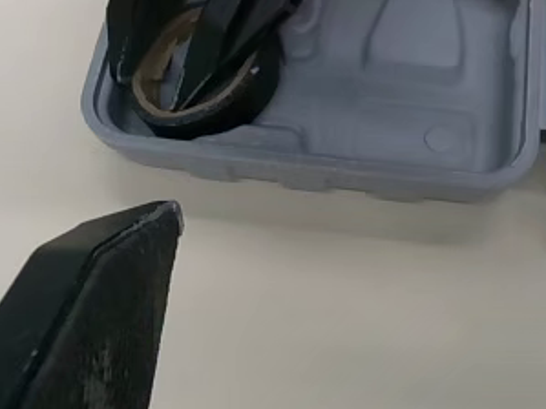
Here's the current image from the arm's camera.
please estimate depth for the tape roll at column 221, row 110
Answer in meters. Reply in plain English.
I'd say 0.191 m.
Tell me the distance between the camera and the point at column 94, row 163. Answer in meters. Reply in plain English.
Looks like 0.210 m.
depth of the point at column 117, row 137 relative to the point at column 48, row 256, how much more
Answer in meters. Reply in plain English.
0.115 m.
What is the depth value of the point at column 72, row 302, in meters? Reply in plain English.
I'd estimate 0.070 m.
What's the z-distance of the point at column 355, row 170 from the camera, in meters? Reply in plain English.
I'd say 0.181 m.
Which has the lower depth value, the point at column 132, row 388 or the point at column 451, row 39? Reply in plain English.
The point at column 132, row 388 is closer.
